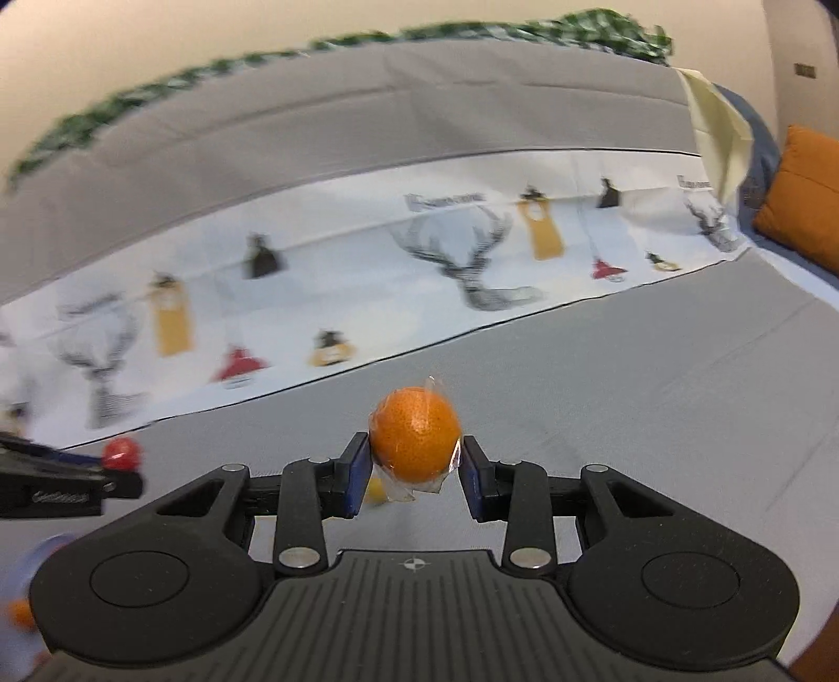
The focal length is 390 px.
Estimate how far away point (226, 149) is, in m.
0.481
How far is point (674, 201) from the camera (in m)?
0.646
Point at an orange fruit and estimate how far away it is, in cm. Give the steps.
Pixel: (416, 441)
Edges: (395, 477), (429, 390)
Apparent size = √((429 − 395)² + (477 − 390)²) = 93 px
True size ≈ 3.2 cm
Depth = focal length × true size ÷ apparent size = 390 × 3.2 ÷ 93 = 13.4 cm
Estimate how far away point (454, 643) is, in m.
0.040
